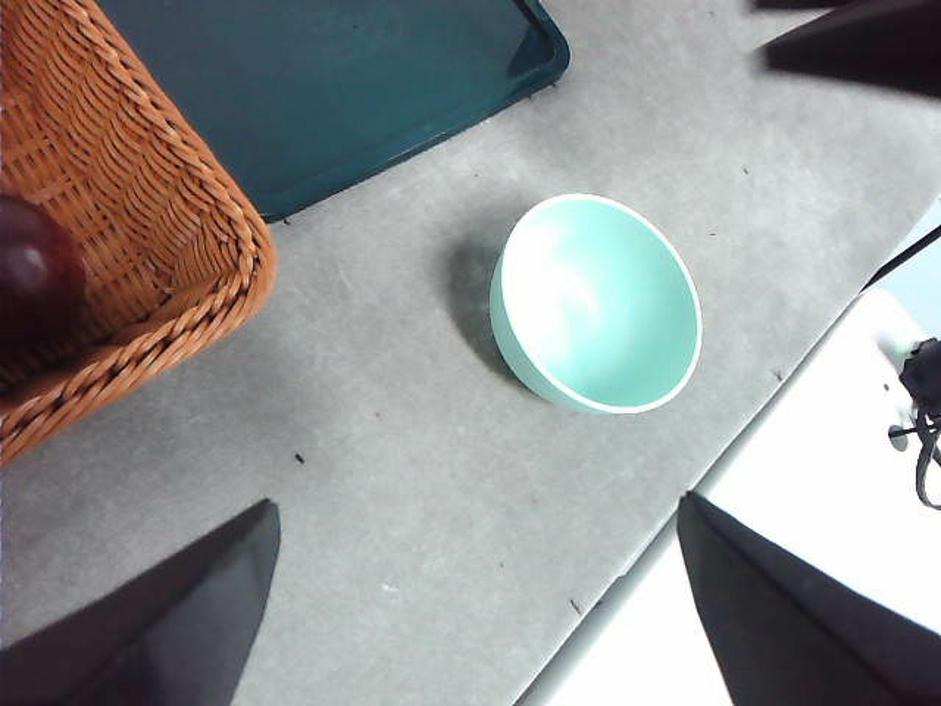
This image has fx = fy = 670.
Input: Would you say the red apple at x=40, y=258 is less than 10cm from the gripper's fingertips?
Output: Nope.
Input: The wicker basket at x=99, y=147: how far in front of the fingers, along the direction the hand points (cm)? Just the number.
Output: 19.8
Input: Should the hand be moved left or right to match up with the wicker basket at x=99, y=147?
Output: left
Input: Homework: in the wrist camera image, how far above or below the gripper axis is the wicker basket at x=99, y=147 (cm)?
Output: up by 5.3
